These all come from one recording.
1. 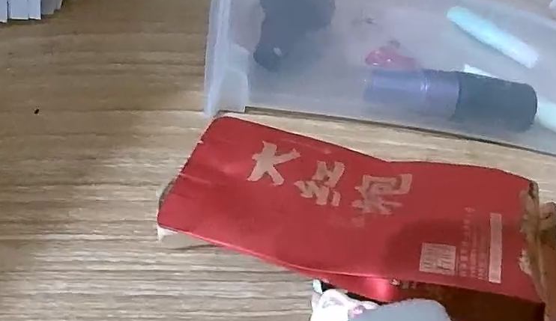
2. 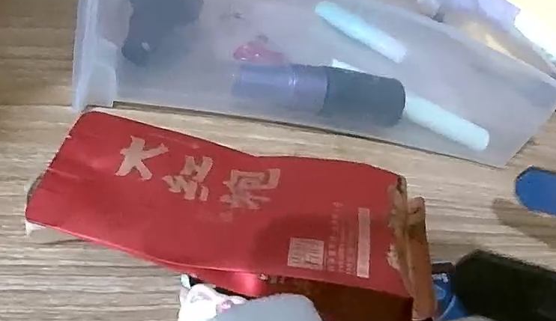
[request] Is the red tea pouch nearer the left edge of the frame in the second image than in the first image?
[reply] Yes.
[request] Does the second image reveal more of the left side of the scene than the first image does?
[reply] No.
